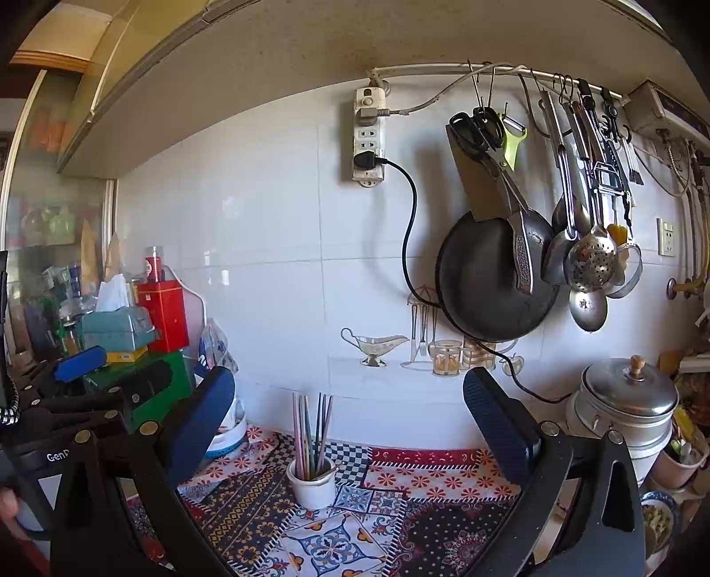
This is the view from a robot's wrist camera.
[request] What is the true 3D distance from point (475, 507) to point (518, 435)? Answer in a sentence.
[reply] The distance separating point (475, 507) and point (518, 435) is roughly 20.3 in.
[request] For this image, determine the depth of point (333, 463). Answer in a sentence.
[reply] Point (333, 463) has a depth from the camera of 17.6 in.
[request] Which object has the greater depth, point (547, 175) or point (463, 407)? Answer in a sentence.
[reply] Between point (547, 175) and point (463, 407), the more distant from the lens is point (463, 407).
[request] camera to point (518, 435) longer than camera to point (253, 495)? Yes or no?
[reply] No.
[request] what depth is point (475, 507) at
Answer in a sentence.
[reply] From the lens, point (475, 507) is about 14.4 in away.
